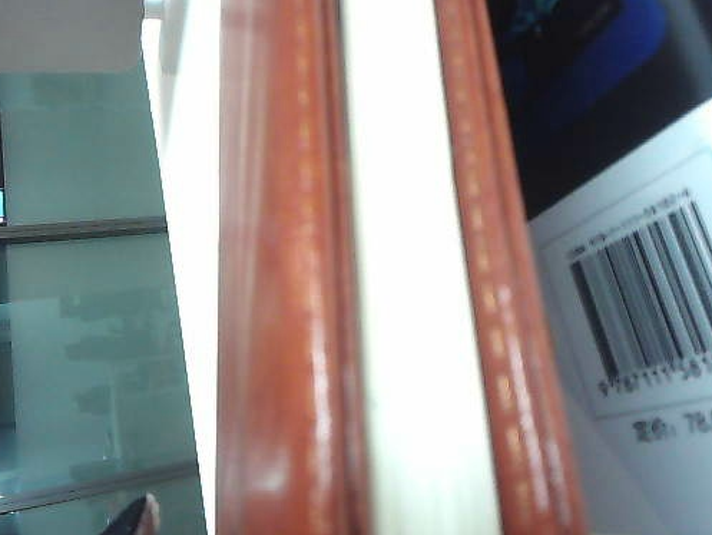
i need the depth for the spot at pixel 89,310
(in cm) 284.0 cm
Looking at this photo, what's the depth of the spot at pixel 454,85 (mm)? 82 mm
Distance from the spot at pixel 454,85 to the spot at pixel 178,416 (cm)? 291.9 cm
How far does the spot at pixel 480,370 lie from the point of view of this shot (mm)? 74 mm
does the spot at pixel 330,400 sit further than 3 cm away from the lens yes
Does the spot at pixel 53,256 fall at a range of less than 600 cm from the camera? yes
